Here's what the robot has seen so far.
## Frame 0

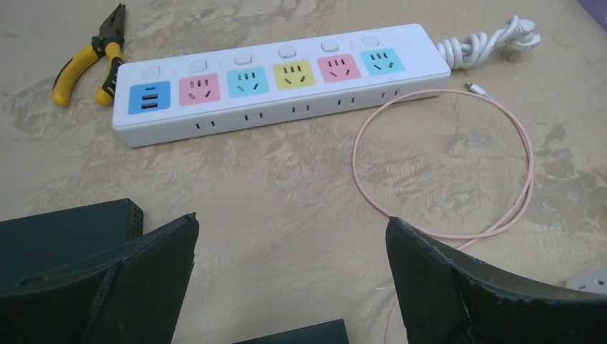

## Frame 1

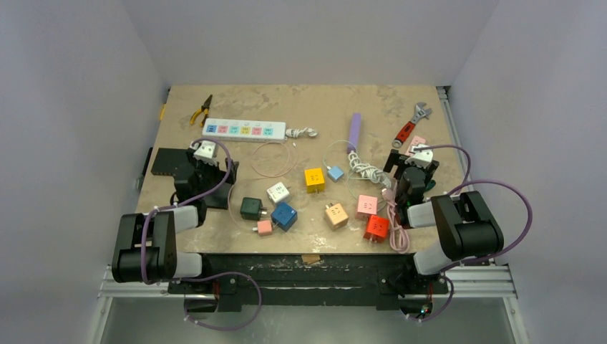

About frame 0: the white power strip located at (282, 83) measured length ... 296 mm.
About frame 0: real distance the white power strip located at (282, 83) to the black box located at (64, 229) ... 195 mm.
